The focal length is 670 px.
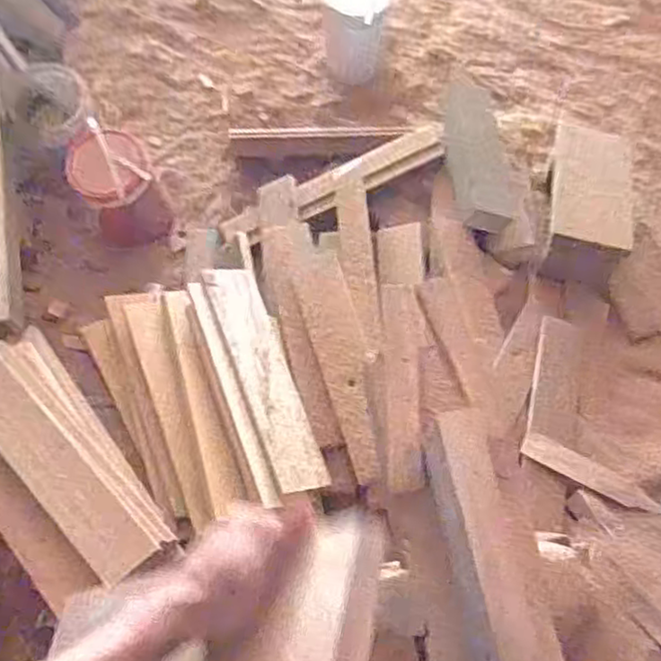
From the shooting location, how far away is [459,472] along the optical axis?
1.982 feet

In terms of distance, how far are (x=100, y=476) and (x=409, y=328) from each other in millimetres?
702

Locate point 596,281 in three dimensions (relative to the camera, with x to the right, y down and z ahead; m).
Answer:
(0.684, -0.112, 1.732)

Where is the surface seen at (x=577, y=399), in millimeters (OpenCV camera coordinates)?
(590, 167, 1555)

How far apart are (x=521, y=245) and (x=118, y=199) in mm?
1003

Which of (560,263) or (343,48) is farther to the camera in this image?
(343,48)

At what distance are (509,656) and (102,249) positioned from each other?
5.233 feet

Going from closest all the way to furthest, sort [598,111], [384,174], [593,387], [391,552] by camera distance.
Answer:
[391,552]
[593,387]
[384,174]
[598,111]

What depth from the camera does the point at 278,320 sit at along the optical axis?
1.557 metres

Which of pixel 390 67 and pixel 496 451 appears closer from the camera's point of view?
pixel 496 451

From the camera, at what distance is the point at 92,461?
122.3 centimetres

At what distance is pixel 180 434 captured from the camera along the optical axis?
1430 mm

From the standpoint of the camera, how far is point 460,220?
5.625 ft

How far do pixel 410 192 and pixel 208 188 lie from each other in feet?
1.734

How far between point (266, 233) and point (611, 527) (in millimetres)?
1068

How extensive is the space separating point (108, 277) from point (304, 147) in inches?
24.52

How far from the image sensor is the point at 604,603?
1.224m

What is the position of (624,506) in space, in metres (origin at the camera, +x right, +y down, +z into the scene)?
(0.663, 0.393, 1.400)

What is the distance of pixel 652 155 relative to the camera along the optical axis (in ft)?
7.047

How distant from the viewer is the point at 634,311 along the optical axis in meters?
1.783

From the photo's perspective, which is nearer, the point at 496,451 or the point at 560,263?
the point at 496,451

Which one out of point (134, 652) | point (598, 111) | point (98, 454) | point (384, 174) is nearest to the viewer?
point (134, 652)

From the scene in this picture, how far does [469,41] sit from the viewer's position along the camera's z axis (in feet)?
7.483
